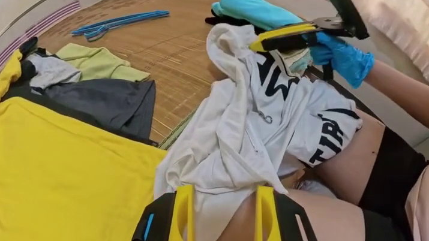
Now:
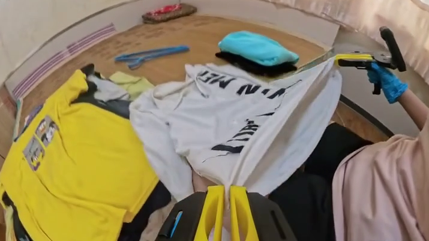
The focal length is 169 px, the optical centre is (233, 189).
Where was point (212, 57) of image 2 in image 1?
[199, 23]
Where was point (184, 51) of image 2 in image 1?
[161, 16]
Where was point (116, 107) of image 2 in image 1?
[58, 95]
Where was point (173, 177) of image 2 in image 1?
hidden
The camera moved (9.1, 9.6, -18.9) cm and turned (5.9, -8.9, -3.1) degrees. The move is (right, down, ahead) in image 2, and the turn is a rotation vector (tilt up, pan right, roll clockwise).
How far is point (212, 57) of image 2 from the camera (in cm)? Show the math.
In image 1: (199, 23)
Lens distortion: too large to triangulate
Depth by eye ~ 68.3 cm
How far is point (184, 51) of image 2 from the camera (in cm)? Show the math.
In image 1: (161, 16)
Lens distortion: too large to triangulate
Depth by eye ~ 71.5 cm
